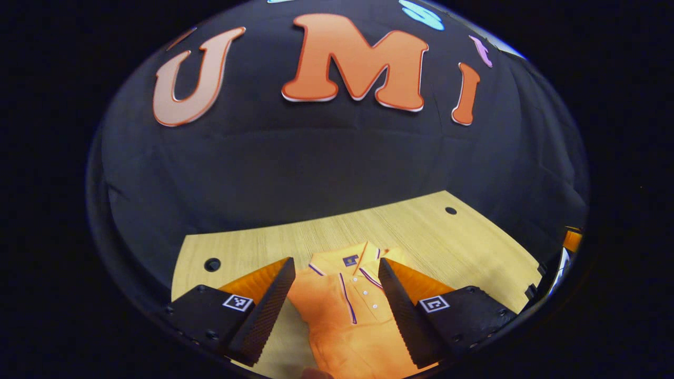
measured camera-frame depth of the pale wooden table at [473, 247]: 37 cm.
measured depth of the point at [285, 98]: 33 cm.
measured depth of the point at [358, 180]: 53 cm.
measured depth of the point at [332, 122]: 40 cm.
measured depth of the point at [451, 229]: 46 cm.
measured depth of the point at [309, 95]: 34 cm.
